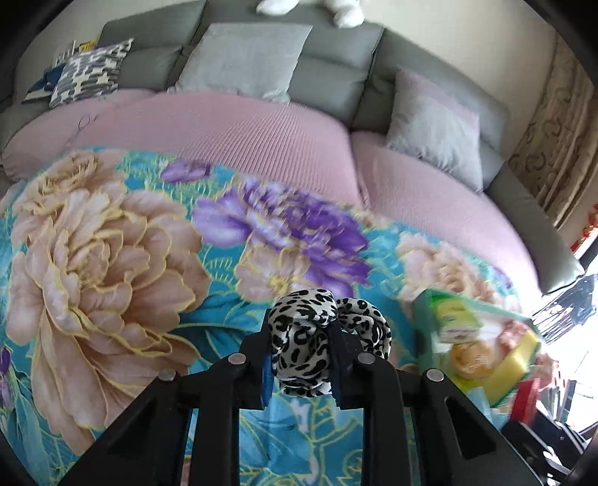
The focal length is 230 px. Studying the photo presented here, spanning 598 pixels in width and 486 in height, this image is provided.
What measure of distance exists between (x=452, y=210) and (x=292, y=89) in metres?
0.634

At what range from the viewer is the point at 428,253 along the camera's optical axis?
0.298 meters

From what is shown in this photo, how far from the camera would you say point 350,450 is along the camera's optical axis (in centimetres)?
12.6

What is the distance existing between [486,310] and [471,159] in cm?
63.8

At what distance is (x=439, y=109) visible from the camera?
1.758 ft

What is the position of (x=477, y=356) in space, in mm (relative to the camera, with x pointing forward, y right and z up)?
(151, 168, -92)

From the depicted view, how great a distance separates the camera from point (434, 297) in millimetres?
213

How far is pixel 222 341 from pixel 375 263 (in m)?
0.184

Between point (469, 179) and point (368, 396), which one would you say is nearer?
point (368, 396)

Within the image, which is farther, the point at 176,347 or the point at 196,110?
the point at 196,110

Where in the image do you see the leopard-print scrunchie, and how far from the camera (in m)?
[299,348], 0.096 m

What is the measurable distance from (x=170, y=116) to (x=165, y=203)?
1.063ft

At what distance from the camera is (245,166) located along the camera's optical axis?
0.321m

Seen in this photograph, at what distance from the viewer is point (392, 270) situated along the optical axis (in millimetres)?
255

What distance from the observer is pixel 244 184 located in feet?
0.935

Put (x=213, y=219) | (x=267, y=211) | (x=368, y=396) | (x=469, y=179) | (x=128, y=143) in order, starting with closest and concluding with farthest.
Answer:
(x=368, y=396) < (x=213, y=219) < (x=267, y=211) < (x=128, y=143) < (x=469, y=179)

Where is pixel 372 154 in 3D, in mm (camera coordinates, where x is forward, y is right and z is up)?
(550, 199, 276)

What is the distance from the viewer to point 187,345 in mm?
147

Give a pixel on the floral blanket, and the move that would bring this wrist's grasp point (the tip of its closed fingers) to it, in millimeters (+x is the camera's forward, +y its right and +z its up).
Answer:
[112, 261], offset (35, -176, 31)
